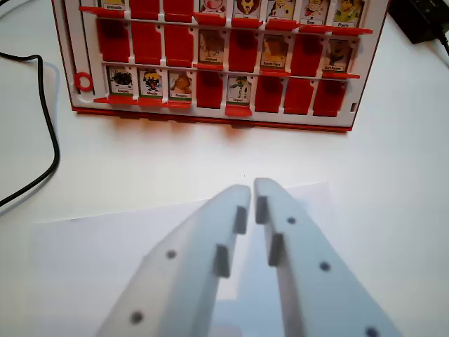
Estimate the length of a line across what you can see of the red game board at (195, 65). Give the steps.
Physical size ≈ 30.7 cm
Endpoints: (64, 65), (371, 65)
Apparent size = 371 − 64 = 307 px
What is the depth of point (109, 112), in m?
0.274
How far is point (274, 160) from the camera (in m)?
0.265
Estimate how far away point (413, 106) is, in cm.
29.7
